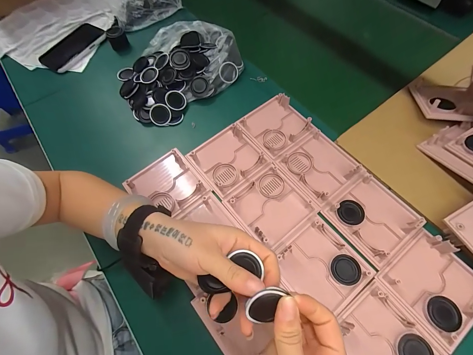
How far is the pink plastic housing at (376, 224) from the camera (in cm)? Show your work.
Edge pixels: (340, 189), (400, 248)
Physical span ≈ 12.4 cm
Span in the image = √((400 − 340)² + (248 − 189)²) = 84 px
Focal length ≈ 240 px
Depth = focal length × physical span / span in the image = 240 × 12.4 / 84 = 35.4 cm
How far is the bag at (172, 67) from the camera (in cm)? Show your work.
Edge pixels: (129, 107), (231, 31)
Physical span ≈ 26.0 cm
Span in the image = √((231 − 129)² + (107 − 31)²) = 127 px
Depth = focal length × physical span / span in the image = 240 × 26.0 / 127 = 49.1 cm
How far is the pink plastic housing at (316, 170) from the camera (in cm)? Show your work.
Edge pixels: (298, 139), (348, 186)
Physical span ≈ 11.4 cm
Span in the image = √((348 − 298)² + (186 − 139)²) = 69 px
Depth = focal length × physical span / span in the image = 240 × 11.4 / 69 = 39.7 cm
